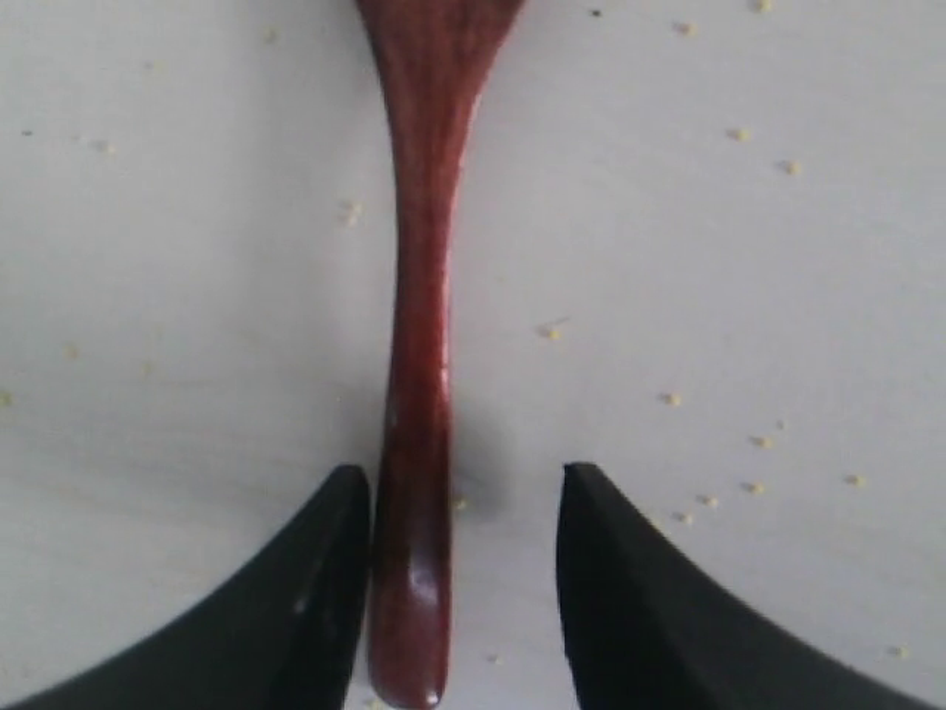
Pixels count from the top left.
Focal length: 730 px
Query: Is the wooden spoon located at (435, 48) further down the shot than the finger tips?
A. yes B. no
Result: B. no
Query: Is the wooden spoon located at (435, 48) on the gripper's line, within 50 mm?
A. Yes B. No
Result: B. No
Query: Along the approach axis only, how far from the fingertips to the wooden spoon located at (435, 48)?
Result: 0.8 cm
